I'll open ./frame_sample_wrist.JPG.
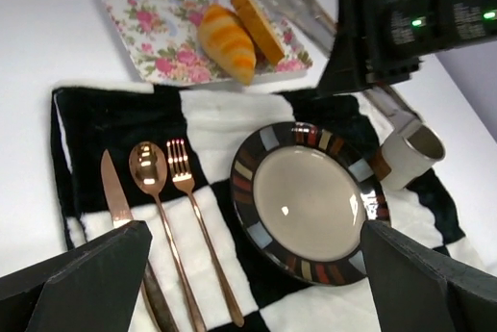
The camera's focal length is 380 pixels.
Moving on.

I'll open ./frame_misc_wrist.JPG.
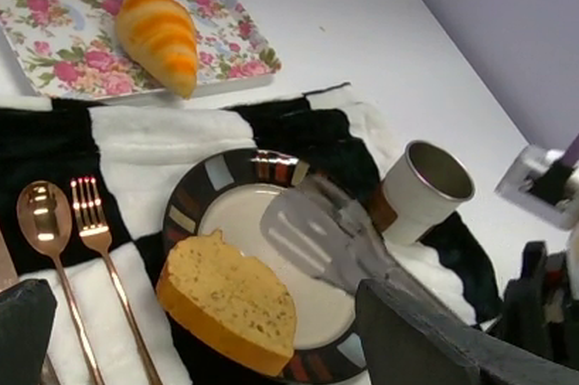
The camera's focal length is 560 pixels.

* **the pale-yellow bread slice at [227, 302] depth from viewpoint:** 15.6 inches
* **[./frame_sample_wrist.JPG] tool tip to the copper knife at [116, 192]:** 10.7 inches
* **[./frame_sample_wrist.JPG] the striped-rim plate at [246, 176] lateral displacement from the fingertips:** 0.7 inches to the left
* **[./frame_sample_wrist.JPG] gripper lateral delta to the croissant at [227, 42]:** 1.9 inches to the left
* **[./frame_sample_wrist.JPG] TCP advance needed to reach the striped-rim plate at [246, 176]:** 8.2 inches
